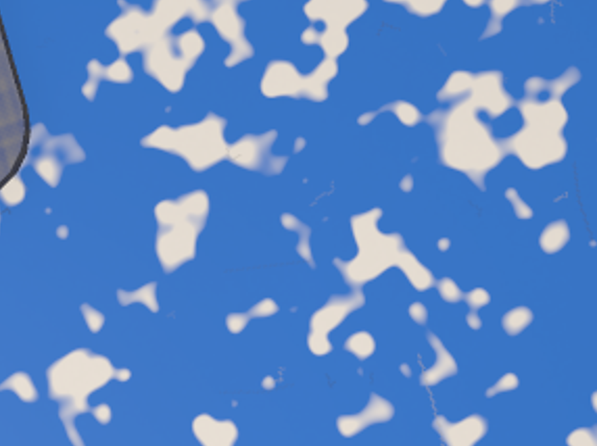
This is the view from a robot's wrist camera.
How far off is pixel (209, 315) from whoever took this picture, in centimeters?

The camera sees pixel (209, 315) at a depth of 15.4 centimeters.

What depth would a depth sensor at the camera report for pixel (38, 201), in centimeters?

Measured from the camera, pixel (38, 201) is 16.0 centimeters away.

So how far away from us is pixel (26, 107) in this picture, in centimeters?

In camera coordinates, pixel (26, 107) has a depth of 16.1 centimeters.

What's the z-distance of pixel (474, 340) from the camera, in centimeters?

From where the picture was taken, pixel (474, 340) is about 14.8 centimeters away.

